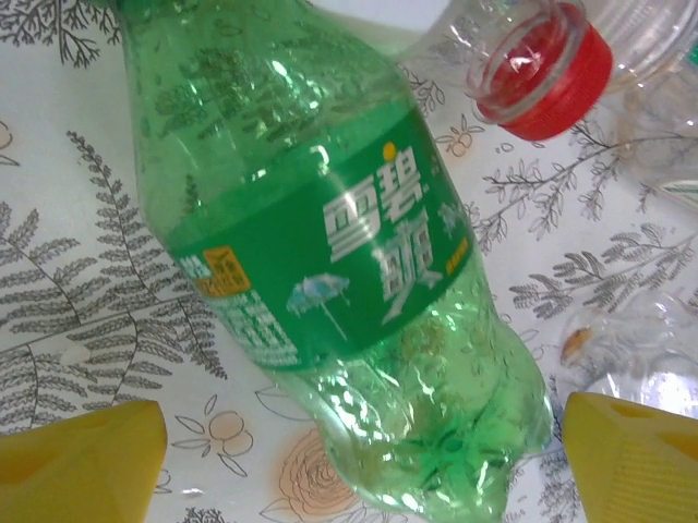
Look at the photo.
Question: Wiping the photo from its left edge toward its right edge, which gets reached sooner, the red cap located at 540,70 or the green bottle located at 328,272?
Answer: The green bottle.

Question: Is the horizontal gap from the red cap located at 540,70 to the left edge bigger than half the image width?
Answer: Yes.

